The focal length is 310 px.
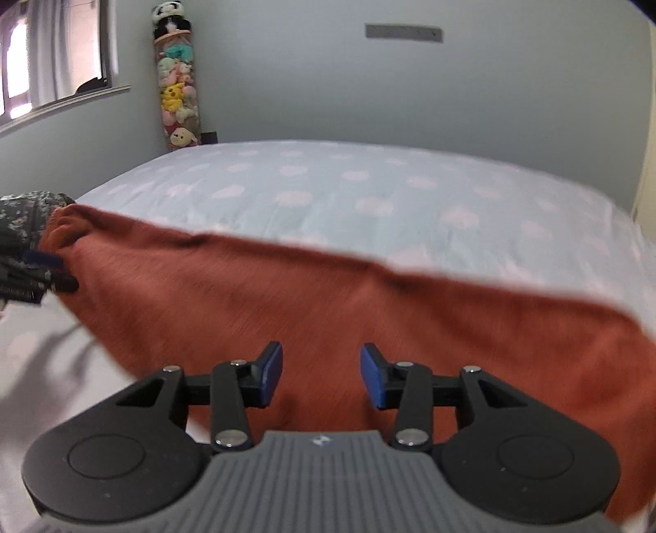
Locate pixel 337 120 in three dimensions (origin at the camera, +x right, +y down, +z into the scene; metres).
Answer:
(0.055, -0.916, 1.626)

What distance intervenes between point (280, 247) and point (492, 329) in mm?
250

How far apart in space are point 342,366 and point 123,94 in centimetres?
221.6

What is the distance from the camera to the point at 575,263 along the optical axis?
0.394m

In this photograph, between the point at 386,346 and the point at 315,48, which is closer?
the point at 386,346

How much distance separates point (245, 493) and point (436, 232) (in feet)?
1.573

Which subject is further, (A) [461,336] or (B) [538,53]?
(B) [538,53]

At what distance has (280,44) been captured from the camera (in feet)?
4.778

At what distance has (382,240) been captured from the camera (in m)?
0.451

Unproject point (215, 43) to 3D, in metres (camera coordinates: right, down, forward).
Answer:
(-0.763, -1.594, 1.534)

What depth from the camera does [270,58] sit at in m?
1.525

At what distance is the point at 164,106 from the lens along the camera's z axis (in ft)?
5.578

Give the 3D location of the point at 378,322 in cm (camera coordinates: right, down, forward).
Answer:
(4.7, 4.1, 28.2)

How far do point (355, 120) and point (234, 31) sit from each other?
1.057 m

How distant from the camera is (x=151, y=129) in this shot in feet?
5.721

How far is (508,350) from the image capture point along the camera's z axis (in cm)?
23.8

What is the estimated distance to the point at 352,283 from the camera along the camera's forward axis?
12.68 inches

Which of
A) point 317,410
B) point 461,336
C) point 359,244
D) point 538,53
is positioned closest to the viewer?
point 317,410

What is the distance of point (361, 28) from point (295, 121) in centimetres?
70.8

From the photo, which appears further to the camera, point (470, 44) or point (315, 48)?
point (315, 48)

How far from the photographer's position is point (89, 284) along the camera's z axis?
0.318m

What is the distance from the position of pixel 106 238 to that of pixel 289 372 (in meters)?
0.390

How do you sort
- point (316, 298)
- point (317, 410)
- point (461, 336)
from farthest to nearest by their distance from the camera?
point (316, 298) → point (461, 336) → point (317, 410)
